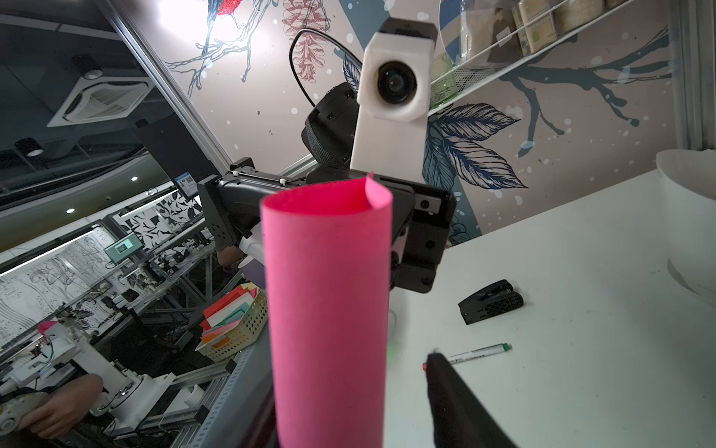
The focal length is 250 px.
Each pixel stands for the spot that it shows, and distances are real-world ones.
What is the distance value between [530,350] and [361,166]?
0.398m

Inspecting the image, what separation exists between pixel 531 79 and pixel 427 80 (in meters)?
0.607

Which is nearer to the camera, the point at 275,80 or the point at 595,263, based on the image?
the point at 595,263

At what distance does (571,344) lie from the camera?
35.7 cm

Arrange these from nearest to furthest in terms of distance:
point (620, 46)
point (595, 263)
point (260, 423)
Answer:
point (260, 423), point (595, 263), point (620, 46)

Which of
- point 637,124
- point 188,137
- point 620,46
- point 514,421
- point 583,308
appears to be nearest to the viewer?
point 514,421

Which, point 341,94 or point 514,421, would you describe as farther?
point 514,421

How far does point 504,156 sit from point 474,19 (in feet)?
0.994

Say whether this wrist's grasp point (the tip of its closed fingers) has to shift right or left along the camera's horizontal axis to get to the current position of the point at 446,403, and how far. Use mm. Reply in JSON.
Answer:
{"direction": "right", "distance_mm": 25}

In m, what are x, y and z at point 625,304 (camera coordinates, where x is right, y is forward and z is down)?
(0.384, 0.361, 0.112)

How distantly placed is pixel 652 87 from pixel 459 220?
0.459 metres

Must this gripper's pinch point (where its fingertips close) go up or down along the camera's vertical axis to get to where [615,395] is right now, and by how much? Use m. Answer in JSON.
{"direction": "down", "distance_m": 0.140}

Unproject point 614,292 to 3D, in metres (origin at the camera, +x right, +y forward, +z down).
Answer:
(0.388, 0.381, 0.101)

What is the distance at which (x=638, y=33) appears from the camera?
49.1 centimetres

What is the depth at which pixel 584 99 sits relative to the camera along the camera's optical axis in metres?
0.550

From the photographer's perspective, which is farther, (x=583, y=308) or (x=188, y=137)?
(x=188, y=137)

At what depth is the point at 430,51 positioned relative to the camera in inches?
4.16

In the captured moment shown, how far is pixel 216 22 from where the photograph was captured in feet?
1.941

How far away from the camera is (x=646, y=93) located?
0.528 metres

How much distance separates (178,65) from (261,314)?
0.702 meters

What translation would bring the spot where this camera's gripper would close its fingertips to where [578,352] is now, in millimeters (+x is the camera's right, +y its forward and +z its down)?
(302, 250, 118)

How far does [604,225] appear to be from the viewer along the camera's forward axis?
18.99 inches

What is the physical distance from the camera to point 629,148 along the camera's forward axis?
57.4cm

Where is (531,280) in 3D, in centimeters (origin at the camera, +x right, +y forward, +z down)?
(32.2, 47.0, 10.4)

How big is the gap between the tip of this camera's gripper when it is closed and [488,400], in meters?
0.368

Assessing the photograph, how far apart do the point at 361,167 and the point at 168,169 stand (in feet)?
2.798

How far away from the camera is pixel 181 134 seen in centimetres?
76.4
